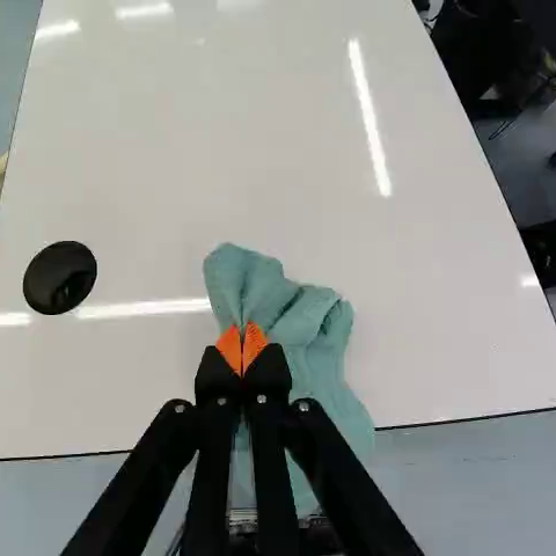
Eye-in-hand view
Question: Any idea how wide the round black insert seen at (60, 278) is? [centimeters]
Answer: 8.3

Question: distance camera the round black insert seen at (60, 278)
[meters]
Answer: 0.293

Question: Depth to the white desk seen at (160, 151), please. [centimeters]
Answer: 34.0

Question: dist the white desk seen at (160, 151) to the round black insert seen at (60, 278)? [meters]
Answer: 0.190

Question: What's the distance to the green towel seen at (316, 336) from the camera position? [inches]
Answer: 9.2

